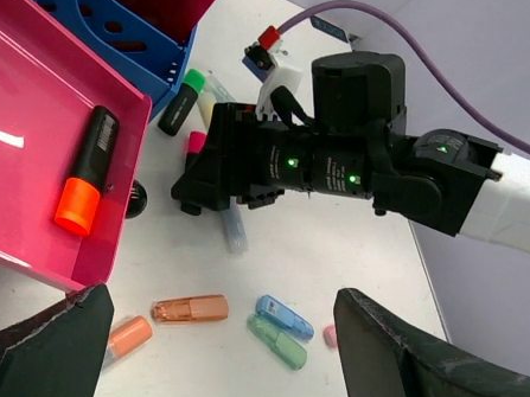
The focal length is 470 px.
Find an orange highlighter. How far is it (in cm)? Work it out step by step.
Location: (82, 192)
Edges: (73, 165), (106, 175)
Apparent size = sqrt((106 - 73)^2 + (175 - 165)^2) = 34 px
True size ≈ 2.3 cm
Distance = focal length * true size / apparent size = 470 * 2.3 / 34 = 31.8 cm
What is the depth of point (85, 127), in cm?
34.6
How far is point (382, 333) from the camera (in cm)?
10.0
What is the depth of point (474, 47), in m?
0.807
